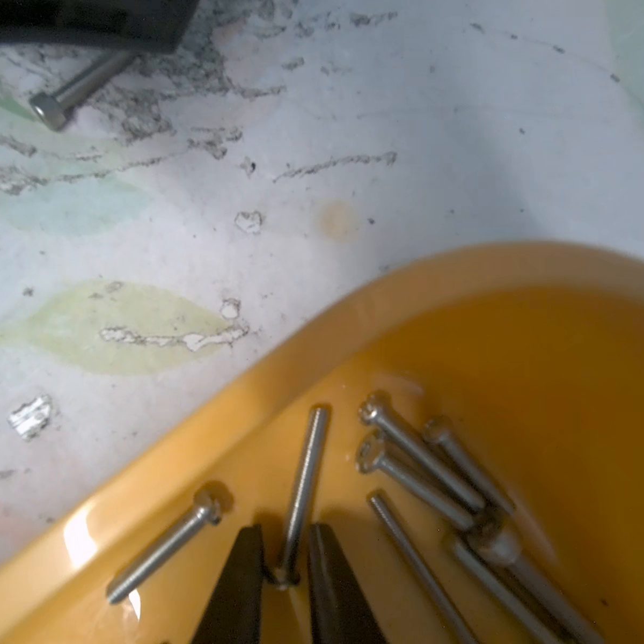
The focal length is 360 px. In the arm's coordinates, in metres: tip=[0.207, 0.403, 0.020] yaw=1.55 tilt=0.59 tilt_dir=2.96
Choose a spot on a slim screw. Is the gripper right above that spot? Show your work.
Slim screw: at (307, 473)
Going straight down, the gripper lands at: (279, 538)
Offset right in the image ≈ 0.007 m
Offset up in the image ≈ 0.015 m
Image right, in the arm's axes = (cos(yaw), sin(yaw)) = (cos(1.55), sin(1.55)) = (0.021, 1.000)
Image up, in the arm's axes = (-sin(yaw), cos(yaw)) = (-1.000, 0.021)
Move = offset right × image right + offset up × image up = 0.007 × (0.021, 1.000) + 0.015 × (-1.000, 0.021) = (-0.015, 0.007) m
Goal = tip + move = (0.207, 0.403) + (-0.015, 0.007) = (0.192, 0.410) m
Distance to move = √((-0.015)² + 0.007²) = 0.017 m
Lined up (within 0.02 m)? 0.017 < 0.02, so yes
